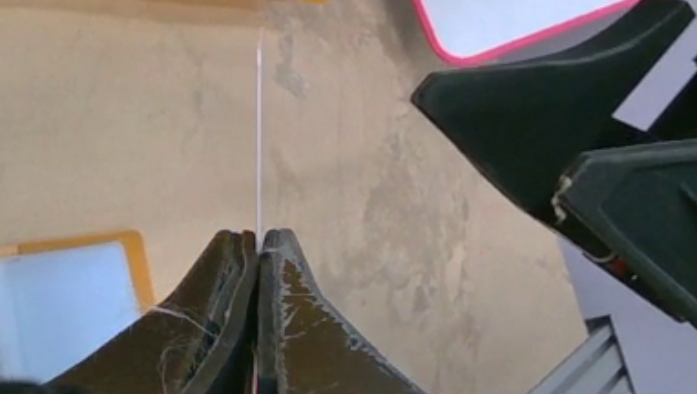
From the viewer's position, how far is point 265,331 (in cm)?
9.5

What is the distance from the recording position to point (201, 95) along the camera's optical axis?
1.296 ft

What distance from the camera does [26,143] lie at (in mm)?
303

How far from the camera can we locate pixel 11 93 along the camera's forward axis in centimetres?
30.1

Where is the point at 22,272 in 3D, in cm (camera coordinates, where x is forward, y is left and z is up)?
(27.8, 11.7, -2.7)

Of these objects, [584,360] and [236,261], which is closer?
[236,261]

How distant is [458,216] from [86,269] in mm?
348

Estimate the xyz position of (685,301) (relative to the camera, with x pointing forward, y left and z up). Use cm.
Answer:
(21.6, -8.8, -2.7)

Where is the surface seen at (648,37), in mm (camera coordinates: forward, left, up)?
(294, -111, 60)

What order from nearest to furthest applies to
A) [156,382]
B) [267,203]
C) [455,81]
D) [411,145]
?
[156,382] < [455,81] < [267,203] < [411,145]

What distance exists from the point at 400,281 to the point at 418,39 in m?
0.216

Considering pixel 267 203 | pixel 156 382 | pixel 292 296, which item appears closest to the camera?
pixel 156 382

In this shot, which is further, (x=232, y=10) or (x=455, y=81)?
(x=232, y=10)

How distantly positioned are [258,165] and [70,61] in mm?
122

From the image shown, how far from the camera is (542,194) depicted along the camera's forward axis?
0.301 meters

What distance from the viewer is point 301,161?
451 mm

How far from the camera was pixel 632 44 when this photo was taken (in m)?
0.292

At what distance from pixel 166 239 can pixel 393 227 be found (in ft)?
0.648

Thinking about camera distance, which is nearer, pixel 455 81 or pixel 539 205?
pixel 455 81

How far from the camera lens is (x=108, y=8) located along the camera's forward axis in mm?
356

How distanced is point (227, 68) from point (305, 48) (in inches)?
3.19

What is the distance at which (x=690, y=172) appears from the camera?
209 millimetres

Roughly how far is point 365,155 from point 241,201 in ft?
0.436
